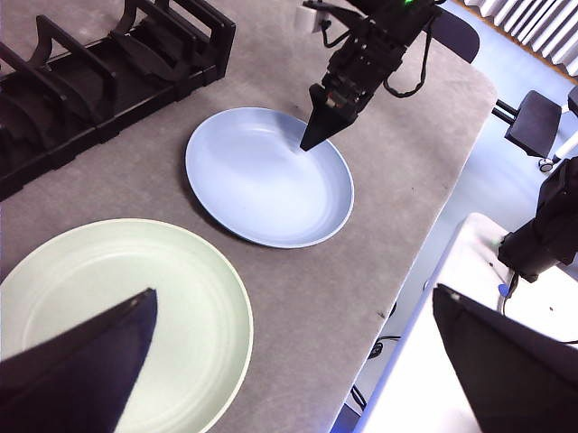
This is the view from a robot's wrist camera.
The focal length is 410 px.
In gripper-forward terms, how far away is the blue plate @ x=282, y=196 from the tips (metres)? 0.347
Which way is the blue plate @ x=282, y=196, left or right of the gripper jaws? left
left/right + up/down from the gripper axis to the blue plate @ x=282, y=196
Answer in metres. 0.016 left, then 0.074 down
